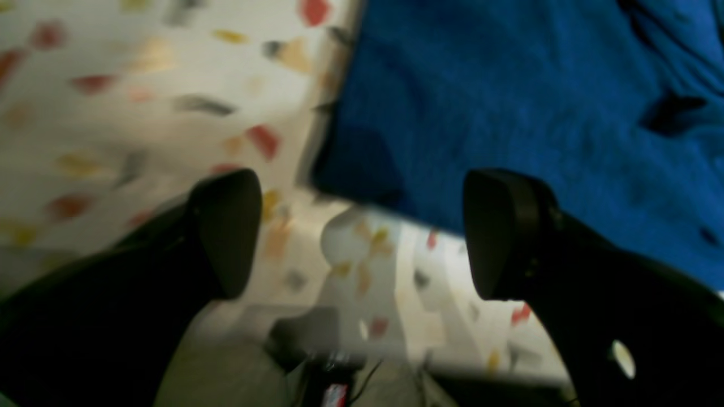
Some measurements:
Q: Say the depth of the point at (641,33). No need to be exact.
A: 0.21 meters.
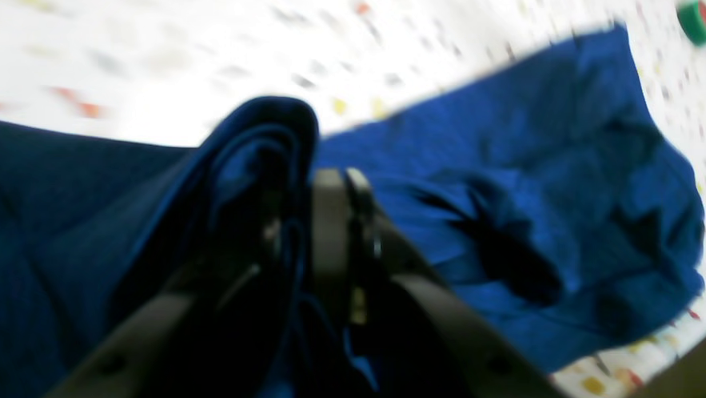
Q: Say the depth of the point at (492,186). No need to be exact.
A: 0.22 meters.
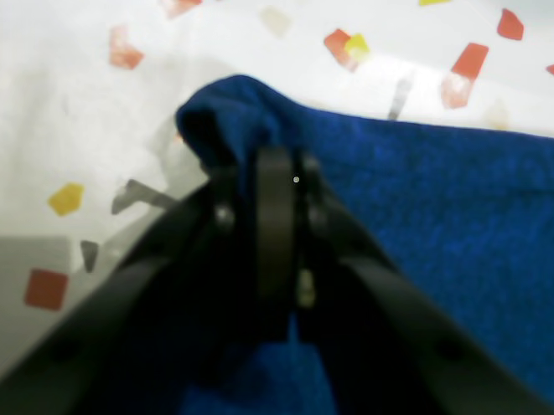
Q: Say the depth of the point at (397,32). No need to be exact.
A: 0.13 meters.
